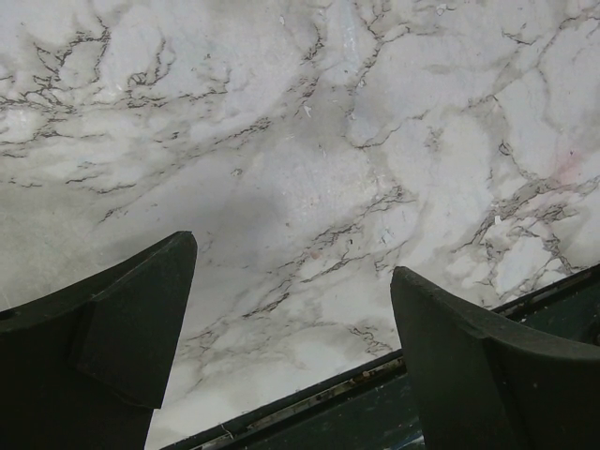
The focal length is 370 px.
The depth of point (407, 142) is 23 centimeters.
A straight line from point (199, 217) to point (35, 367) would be 14 centimeters long.
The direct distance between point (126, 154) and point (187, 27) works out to 7 centimeters.
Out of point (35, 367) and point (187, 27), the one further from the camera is point (187, 27).
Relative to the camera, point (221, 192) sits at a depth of 20 centimeters.
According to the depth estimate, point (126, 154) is 18 centimeters from the camera.
